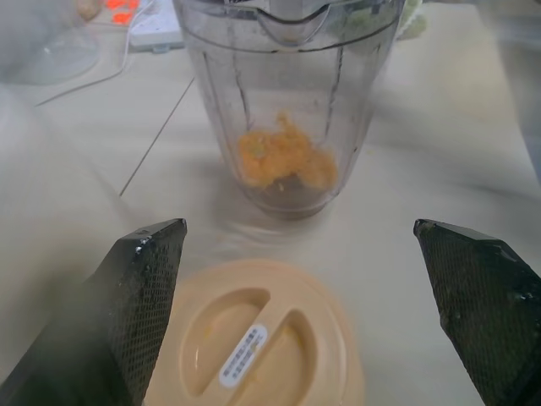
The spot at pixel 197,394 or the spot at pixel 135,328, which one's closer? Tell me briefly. The spot at pixel 135,328, I think.
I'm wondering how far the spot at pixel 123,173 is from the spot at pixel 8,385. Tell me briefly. It's about 29.7 cm.
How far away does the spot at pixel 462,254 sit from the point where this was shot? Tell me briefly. About 7.6 cm from the camera.
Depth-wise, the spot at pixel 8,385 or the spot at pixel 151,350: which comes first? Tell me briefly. That's the spot at pixel 8,385.
